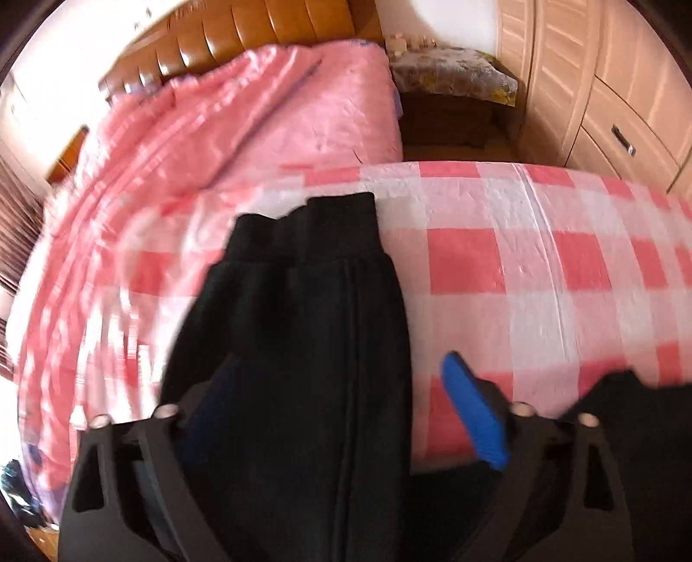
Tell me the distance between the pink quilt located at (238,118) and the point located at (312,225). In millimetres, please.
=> About 567 millimetres.
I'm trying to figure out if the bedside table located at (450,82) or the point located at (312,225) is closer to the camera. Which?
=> The point located at (312,225).
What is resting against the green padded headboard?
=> The headboard is brown; pink bedding rests against it.
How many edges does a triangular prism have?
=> Nine edges.
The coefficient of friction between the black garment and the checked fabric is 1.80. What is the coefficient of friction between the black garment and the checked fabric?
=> The coefficient of friction is 1.80.
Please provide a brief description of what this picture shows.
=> The picture shows dark clothing laid on a bed with a red and white checked cover, with pink bedding and a brown padded headboard behind it and two gripper jaws in the foreground.
